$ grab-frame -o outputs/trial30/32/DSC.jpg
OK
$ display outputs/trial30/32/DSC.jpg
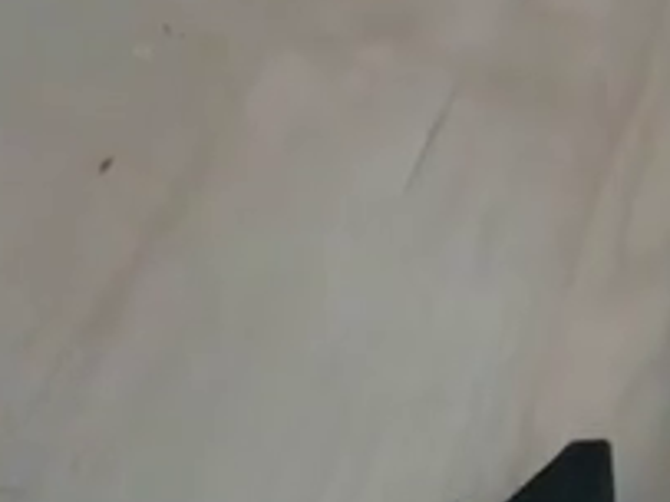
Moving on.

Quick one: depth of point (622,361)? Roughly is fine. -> 10 centimeters
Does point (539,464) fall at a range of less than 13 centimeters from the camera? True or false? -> True
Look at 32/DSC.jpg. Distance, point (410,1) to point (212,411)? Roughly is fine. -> 6 centimeters
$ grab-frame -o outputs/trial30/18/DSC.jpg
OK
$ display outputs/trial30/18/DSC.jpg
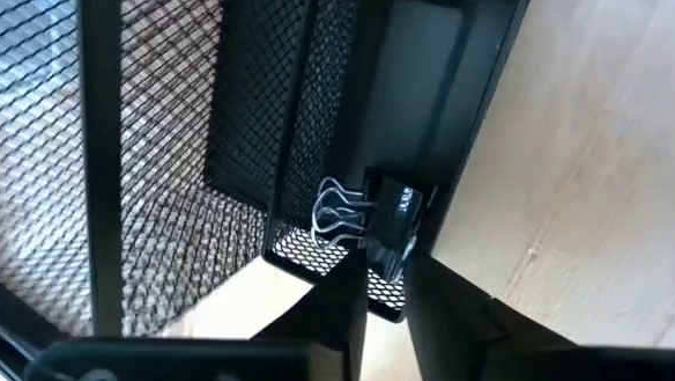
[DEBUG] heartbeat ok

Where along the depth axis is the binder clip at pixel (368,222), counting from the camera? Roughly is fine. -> 13 centimeters
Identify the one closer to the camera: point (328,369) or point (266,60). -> Point (328,369)
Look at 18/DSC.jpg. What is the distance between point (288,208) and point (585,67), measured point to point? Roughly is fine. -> 11 centimeters
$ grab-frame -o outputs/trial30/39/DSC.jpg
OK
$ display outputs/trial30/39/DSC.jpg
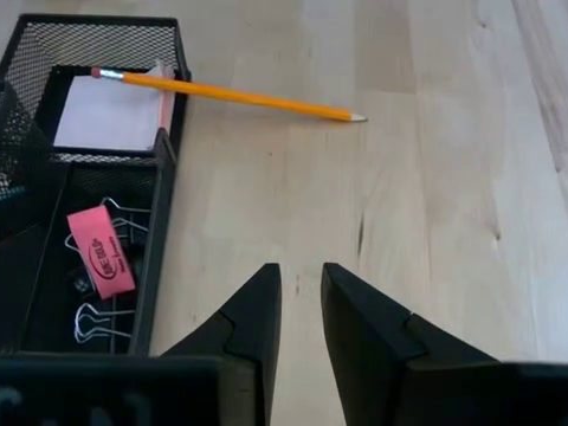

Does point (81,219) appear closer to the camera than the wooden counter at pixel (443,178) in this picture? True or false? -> True
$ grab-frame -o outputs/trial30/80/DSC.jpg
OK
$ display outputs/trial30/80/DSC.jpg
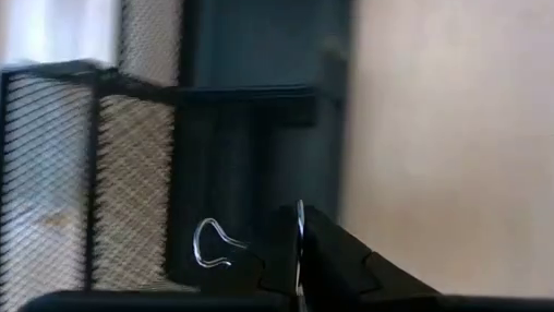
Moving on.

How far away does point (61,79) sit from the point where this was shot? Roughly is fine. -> 13 centimeters
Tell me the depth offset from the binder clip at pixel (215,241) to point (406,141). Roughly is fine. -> -4 centimeters
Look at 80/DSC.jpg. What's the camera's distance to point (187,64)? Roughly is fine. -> 21 centimeters
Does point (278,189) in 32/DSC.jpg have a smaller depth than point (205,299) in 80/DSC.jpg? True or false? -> False
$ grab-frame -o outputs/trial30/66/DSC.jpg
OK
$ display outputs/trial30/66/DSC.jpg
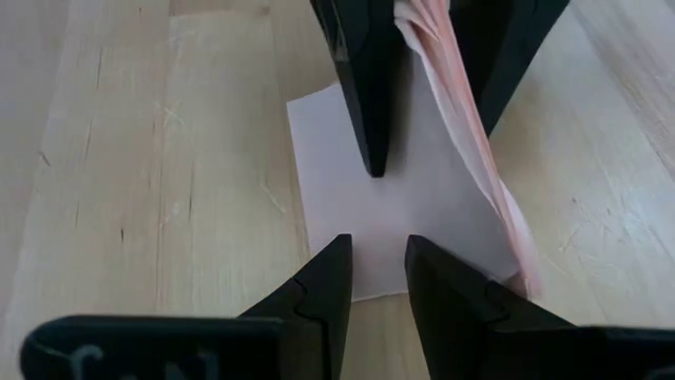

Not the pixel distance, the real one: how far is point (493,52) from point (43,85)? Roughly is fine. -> 14 centimeters
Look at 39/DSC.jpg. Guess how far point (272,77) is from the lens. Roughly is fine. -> 29 centimeters
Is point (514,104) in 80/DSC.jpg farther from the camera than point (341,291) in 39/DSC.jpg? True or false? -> True
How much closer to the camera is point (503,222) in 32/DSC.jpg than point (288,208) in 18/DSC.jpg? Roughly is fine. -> 4 centimeters
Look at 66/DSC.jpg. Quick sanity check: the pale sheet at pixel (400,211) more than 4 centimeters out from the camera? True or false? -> True
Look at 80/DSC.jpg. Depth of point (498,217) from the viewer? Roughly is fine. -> 14 centimeters
